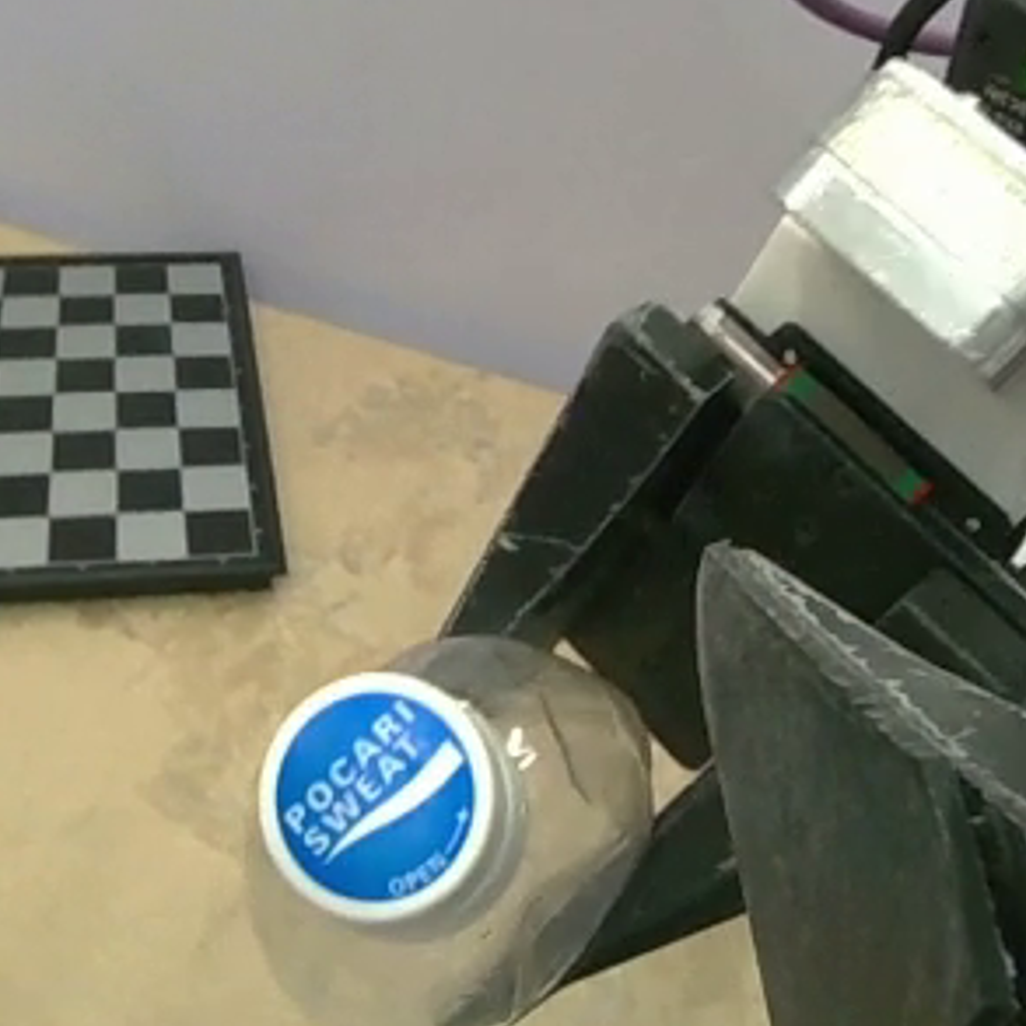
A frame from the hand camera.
Operator: Does the round blue-topped cap have a width larger than 6.3 cm?
Robot: no
Operator: Estimate the distance that separates the bottle near 453,800 and the round blue-topped cap near 376,789. (in cm) Round it.
Robot: approx 1 cm
Operator: Estimate how far from the lens the round blue-topped cap is. (in cm) Round it.
Robot: Estimated at 16 cm.
